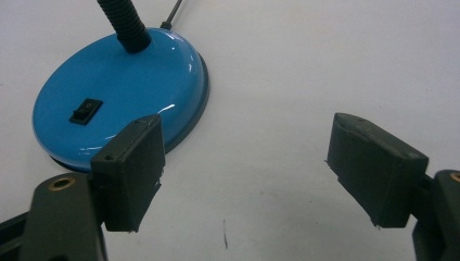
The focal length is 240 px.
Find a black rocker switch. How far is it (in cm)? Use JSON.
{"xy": [84, 113], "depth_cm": 16.0}
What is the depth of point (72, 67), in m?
0.195
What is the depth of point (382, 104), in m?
0.160
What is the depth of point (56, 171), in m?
0.170
